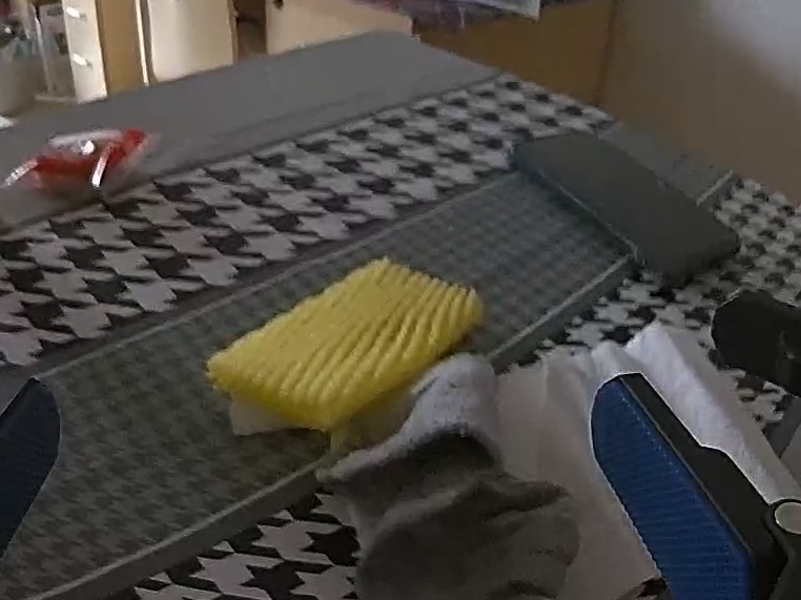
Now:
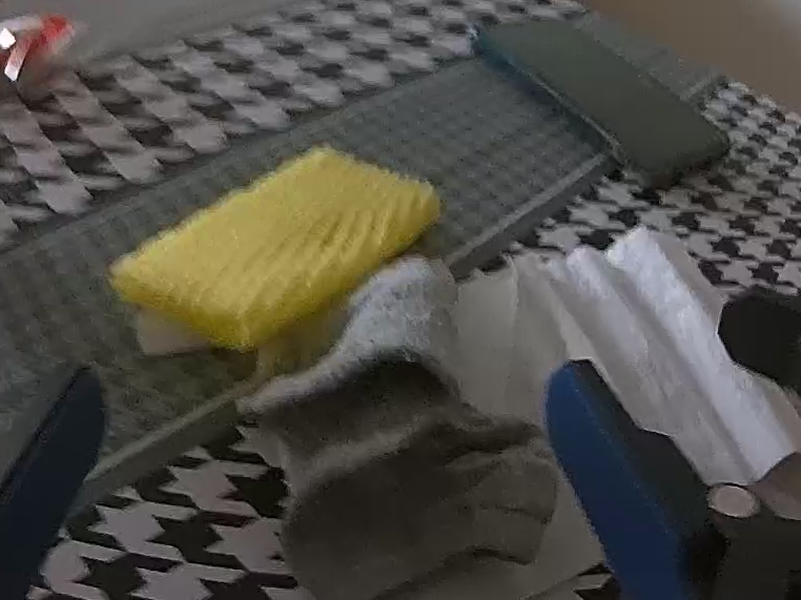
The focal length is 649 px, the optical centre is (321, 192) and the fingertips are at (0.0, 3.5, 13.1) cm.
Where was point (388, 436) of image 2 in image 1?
[445, 494]
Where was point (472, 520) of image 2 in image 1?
[510, 562]
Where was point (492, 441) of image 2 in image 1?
[525, 502]
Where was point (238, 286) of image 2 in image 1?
[318, 377]
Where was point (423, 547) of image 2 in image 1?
[470, 586]
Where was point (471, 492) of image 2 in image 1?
[509, 540]
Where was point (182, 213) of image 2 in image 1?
[262, 315]
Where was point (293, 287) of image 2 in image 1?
[364, 378]
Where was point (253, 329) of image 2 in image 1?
[334, 413]
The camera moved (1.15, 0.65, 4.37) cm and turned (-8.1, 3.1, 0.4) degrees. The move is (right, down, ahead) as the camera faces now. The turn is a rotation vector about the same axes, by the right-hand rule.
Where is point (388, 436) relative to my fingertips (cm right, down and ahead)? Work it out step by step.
Same point in image 1: (445, 494)
Lens distortion: too large to triangulate
Depth by eye ≈ 14.6 cm
Right of the camera ≈ 1.6 cm
Down from the camera ≈ 5.8 cm
From the fingertips = (right, down, depth) − fingertips = (1.6, 5.8, 14.6) − (0.0, 3.5, 13.1) = (1.6, 2.3, 1.5) cm
Would the fingertips close on that exact spot? no
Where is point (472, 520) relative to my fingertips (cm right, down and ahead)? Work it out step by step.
Same point in image 1: (510, 562)
Lens distortion: too large to triangulate
Depth by eye ≈ 14.5 cm
Right of the camera ≈ 3.8 cm
Down from the camera ≈ 8.2 cm
From the fingertips = (right, down, depth) − fingertips = (3.8, 8.2, 14.5) − (0.0, 3.5, 13.1) = (3.8, 4.7, 1.4) cm
Would the fingertips close on that exact spot? no
